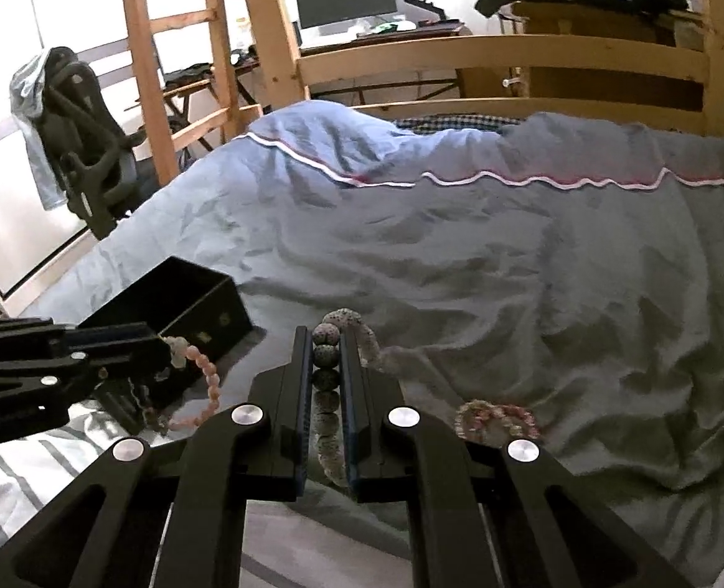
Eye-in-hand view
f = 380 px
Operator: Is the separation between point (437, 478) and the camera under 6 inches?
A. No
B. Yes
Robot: B
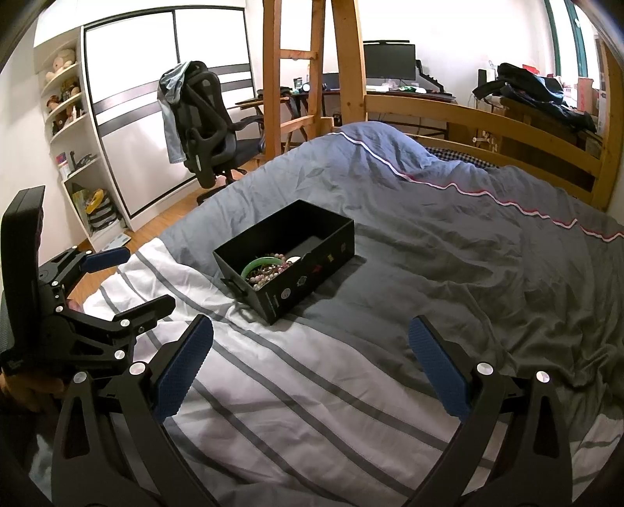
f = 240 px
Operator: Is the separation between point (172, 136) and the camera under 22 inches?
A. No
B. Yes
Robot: A
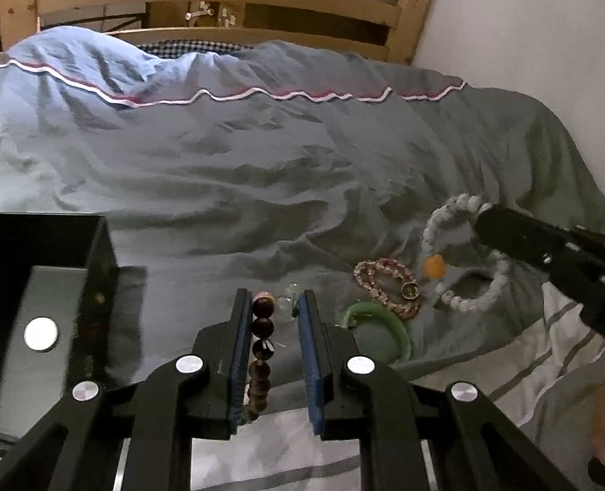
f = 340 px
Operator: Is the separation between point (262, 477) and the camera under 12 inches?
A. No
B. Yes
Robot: B
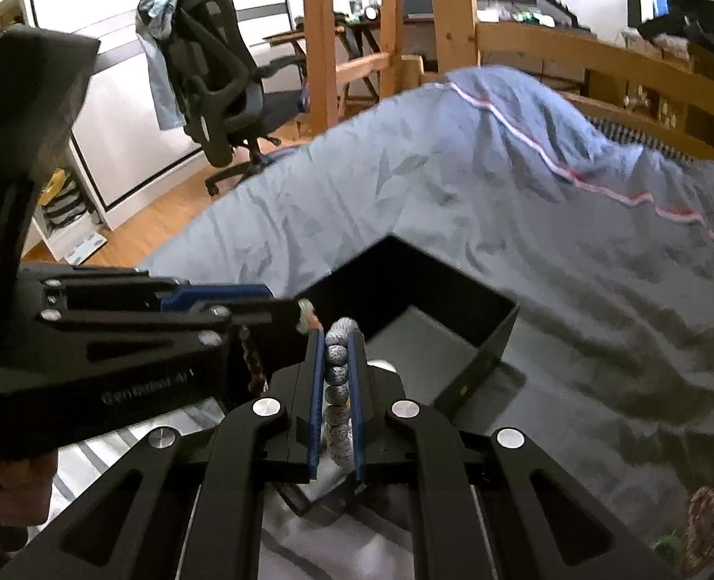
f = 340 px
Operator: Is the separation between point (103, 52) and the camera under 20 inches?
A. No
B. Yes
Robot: A
